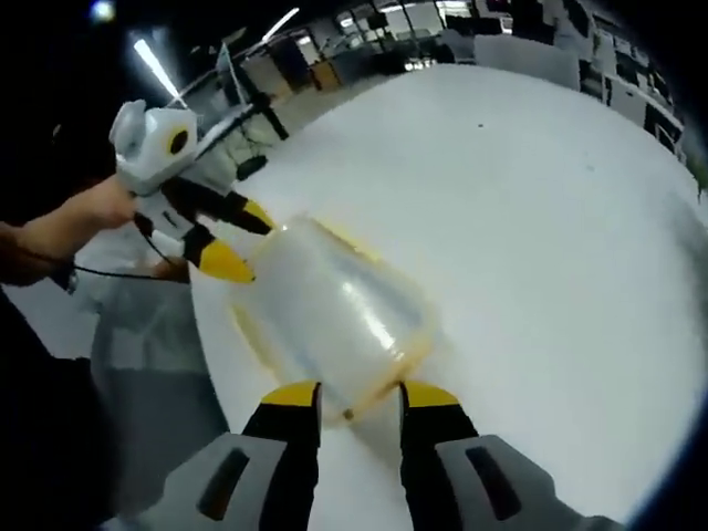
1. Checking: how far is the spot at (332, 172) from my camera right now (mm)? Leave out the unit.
381
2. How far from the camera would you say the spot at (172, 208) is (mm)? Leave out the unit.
151
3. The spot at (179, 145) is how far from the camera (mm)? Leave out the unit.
138
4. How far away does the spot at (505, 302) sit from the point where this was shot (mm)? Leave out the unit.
178
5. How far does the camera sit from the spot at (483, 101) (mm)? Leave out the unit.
371
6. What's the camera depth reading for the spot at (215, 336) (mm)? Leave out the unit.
282
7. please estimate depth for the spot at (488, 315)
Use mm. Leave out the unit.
179
